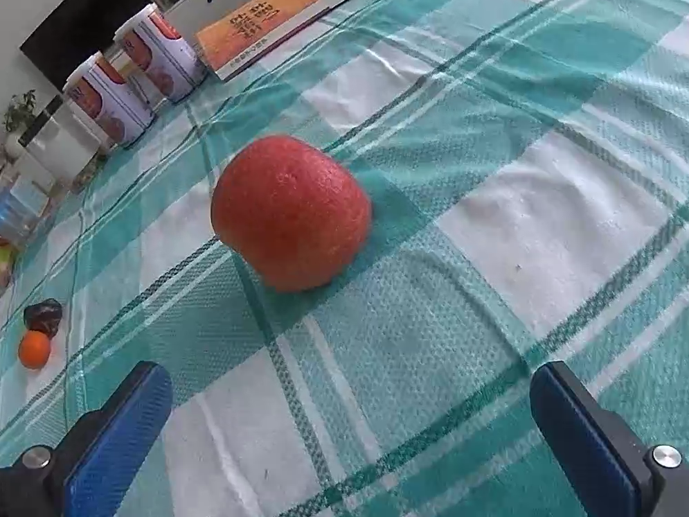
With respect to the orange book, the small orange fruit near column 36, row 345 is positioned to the left in the frame.
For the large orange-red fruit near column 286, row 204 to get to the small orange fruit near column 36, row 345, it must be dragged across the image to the left.
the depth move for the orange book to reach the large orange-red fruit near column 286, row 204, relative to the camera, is closer
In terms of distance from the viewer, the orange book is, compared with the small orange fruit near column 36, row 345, farther.
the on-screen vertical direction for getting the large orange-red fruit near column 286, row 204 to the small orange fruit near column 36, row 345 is down
